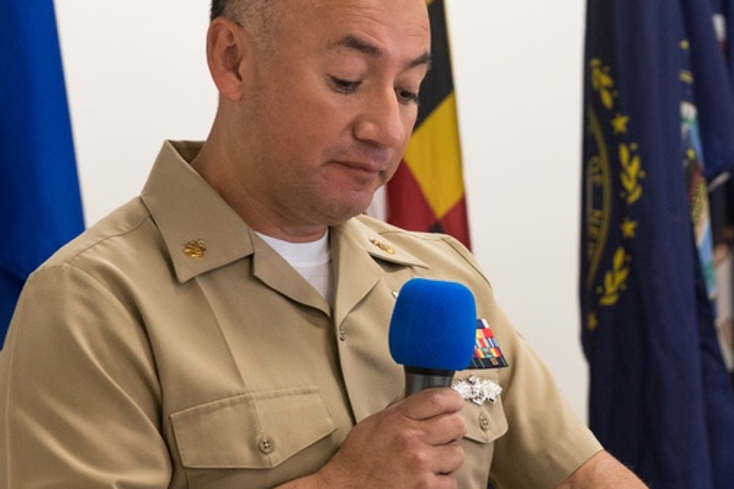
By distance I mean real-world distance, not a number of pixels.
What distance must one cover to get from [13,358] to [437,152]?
1.59m

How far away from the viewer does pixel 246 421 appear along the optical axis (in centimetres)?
161

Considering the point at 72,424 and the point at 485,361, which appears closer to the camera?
the point at 72,424

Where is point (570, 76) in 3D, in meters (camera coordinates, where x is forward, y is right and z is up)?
(4.20, 0.57, 0.47)

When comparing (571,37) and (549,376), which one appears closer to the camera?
(549,376)

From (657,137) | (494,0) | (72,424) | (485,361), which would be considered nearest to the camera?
(72,424)

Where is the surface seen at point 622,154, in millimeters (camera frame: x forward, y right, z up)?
(3089, 531, 187)

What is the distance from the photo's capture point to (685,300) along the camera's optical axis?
9.86 ft

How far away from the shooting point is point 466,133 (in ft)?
13.4

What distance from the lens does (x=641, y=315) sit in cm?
303

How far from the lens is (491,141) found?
412cm

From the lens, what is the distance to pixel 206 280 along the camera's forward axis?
1.70 m

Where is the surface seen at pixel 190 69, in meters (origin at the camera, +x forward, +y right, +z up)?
(3.78, -0.44, 0.43)

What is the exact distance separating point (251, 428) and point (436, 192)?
1489mm

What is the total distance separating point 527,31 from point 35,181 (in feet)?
5.98

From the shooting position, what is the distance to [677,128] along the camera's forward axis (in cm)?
306

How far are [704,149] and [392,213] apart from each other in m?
0.70

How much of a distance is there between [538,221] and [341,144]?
2.48 m

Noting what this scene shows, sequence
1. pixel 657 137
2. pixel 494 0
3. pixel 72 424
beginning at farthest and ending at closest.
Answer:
1. pixel 494 0
2. pixel 657 137
3. pixel 72 424

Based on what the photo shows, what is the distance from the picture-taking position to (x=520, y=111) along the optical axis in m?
4.16

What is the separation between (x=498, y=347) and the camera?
1907 millimetres

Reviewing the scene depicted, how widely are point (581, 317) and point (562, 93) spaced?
122cm

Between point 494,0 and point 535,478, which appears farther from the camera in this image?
point 494,0
